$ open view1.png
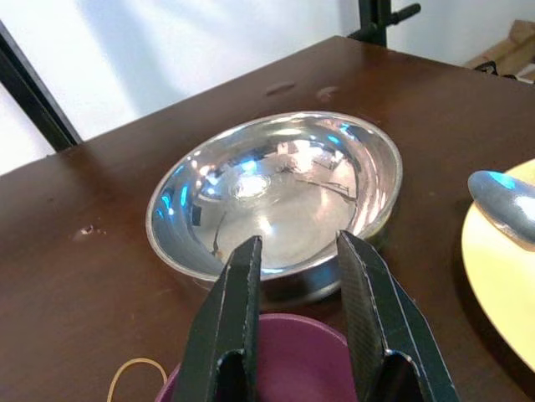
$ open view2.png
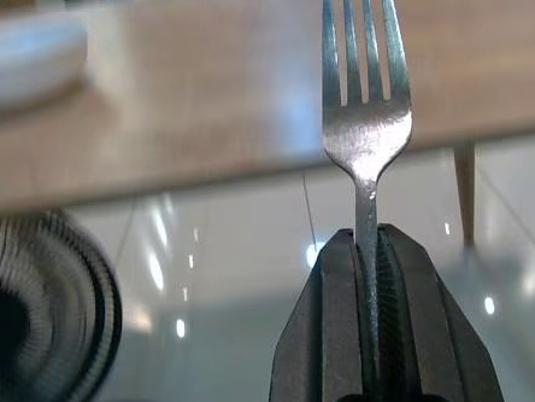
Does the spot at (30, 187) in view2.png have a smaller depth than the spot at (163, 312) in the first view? no
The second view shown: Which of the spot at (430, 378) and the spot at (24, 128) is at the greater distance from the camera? the spot at (24, 128)
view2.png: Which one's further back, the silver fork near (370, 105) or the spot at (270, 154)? the spot at (270, 154)
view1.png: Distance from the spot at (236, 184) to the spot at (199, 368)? around 238 millimetres
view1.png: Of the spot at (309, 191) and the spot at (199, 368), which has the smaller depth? the spot at (199, 368)
